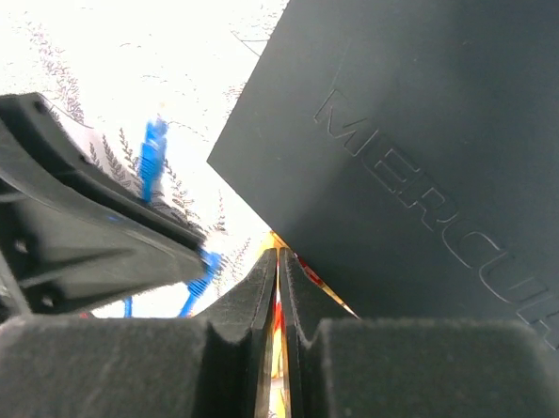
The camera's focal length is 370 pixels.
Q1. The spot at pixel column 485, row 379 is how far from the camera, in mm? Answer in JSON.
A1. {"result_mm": 30}

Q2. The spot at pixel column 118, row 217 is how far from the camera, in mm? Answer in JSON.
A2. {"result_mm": 170}

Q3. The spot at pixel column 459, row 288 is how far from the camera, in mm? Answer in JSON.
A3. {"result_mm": 113}

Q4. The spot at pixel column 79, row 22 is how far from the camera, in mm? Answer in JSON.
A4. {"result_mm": 186}

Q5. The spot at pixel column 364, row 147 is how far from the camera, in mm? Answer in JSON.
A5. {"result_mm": 109}

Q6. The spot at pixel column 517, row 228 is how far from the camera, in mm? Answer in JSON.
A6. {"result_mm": 98}

